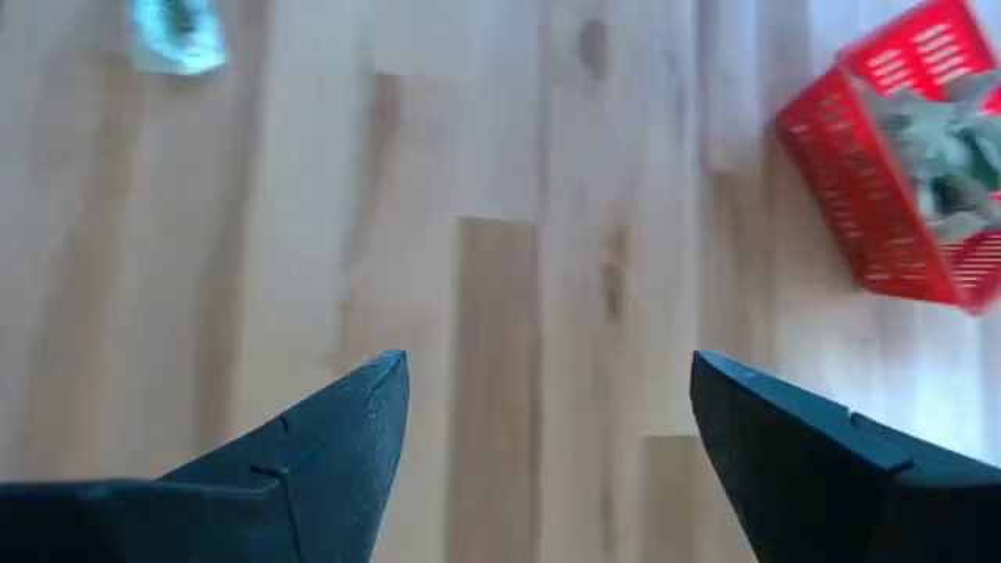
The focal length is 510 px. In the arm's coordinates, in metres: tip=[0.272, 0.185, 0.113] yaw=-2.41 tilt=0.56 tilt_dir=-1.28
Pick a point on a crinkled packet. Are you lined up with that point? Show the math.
Crinkled packet: at (175, 44)
Going straight down, the gripper lands at: (460, 361)
Offset right in the picture ≈ -0.118 m
Offset up in the picture ≈ 0.121 m
Picture right, in the arm's axes = (cos(yaw), sin(yaw)) = (cos(-2.41), sin(-2.41)) = (-0.744, -0.668)
Picture up, in the arm's axes = (-sin(yaw), cos(yaw)) = (0.668, -0.744)
Move = offset right · picture right + offset up · picture up = -0.118 · (-0.744, -0.668) + 0.121 · (0.668, -0.744) = (0.169, -0.011) m
Goal = tip + move = (0.272, 0.185) + (0.169, -0.011) = (0.441, 0.174) m
Distance to move = √(0.169² + (-0.011)²) = 0.169 m
Lined up (within 0.02 m)? 0.169 ≥ 0.02, so no
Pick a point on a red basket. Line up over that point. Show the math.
Red basket: at (929, 47)
Going straight down, the gripper lands at: (460, 361)
Offset right in the picture ≈ 0.264 m
Offset up in the picture ≈ 0.180 m
Picture right, in the arm's axes = (cos(yaw), sin(yaw)) = (cos(-2.41), sin(-2.41)) = (-0.744, -0.668)
Picture up, in the arm's axes = (-sin(yaw), cos(yaw)) = (0.668, -0.744)
Move = offset right · picture right + offset up · picture up = 0.264 · (-0.744, -0.668) + 0.180 · (0.668, -0.744) = (-0.076, -0.310) m
Goal = tip + move = (0.272, 0.185) + (-0.076, -0.310) = (0.196, -0.125) m
Distance to move = √((-0.076)² + (-0.310)²) = 0.319 m
Lined up before the move (within 0.02 m)? 0.319 ≥ 0.02, so no
